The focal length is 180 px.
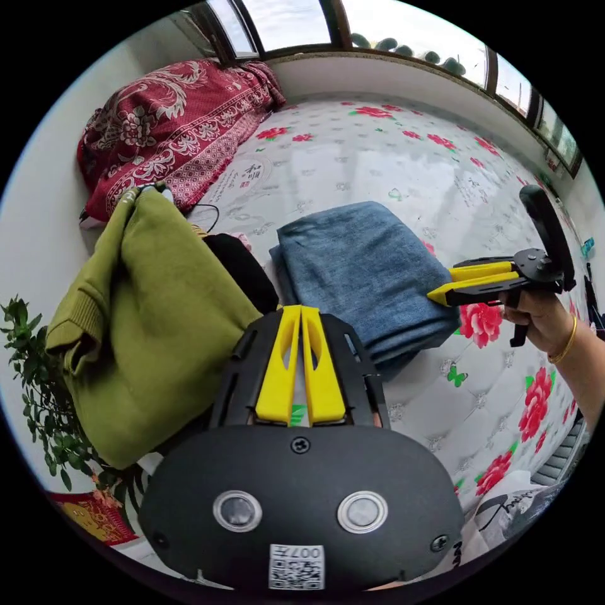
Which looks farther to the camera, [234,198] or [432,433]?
[234,198]

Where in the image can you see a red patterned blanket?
[170, 126]

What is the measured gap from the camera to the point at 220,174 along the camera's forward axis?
1.630ft

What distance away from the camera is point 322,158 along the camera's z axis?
0.43 metres

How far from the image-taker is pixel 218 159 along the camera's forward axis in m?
0.48

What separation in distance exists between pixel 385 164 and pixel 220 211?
0.51 m

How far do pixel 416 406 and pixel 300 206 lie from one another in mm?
477

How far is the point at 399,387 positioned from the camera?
0.827ft

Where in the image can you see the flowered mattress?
(378,145)

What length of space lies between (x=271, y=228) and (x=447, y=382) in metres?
0.48

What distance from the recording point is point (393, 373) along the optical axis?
26.0 centimetres

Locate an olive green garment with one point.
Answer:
[145, 328]

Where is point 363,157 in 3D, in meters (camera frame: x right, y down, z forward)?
(0.180, -0.459, 0.414)

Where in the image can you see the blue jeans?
[362,277]

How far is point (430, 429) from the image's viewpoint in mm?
218

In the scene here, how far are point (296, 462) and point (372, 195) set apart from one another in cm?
48.5

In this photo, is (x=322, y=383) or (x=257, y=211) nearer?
(x=322, y=383)

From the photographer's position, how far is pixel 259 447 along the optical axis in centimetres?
4.4

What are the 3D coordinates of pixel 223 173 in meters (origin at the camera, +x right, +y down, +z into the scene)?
(-0.297, -0.482, 0.497)

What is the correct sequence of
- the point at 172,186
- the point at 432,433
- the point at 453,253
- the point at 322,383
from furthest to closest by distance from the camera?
the point at 172,186, the point at 453,253, the point at 432,433, the point at 322,383

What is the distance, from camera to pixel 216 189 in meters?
0.47

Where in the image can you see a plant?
(38, 391)
